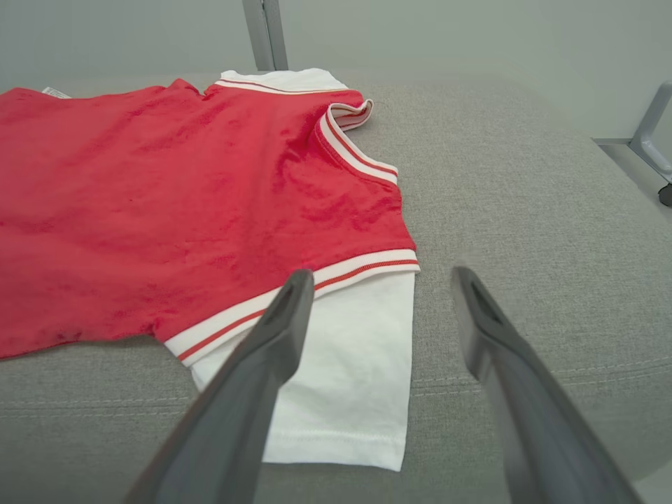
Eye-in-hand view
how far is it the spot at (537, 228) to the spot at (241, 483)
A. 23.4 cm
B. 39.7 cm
A
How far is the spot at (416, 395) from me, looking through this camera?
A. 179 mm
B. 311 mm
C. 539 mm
A
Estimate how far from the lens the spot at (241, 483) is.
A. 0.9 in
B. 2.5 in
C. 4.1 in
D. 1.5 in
B
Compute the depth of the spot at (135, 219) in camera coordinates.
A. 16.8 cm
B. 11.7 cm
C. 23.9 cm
C
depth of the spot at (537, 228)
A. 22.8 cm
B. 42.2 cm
A
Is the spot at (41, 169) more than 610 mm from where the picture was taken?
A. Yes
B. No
B
